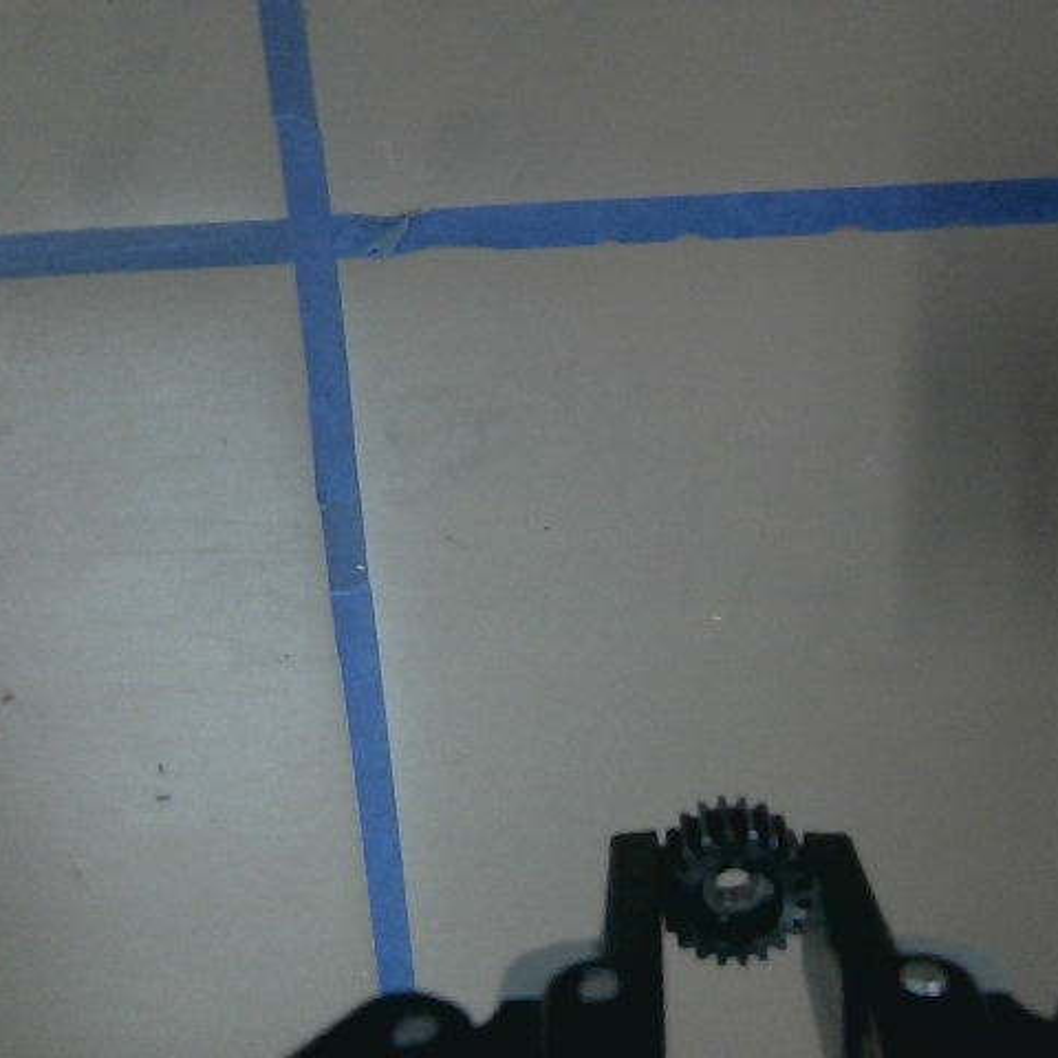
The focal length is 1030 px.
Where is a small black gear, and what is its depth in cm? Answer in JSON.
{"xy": [735, 882], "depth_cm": 13.9}
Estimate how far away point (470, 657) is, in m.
0.261
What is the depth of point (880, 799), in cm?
26.8
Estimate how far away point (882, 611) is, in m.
0.256
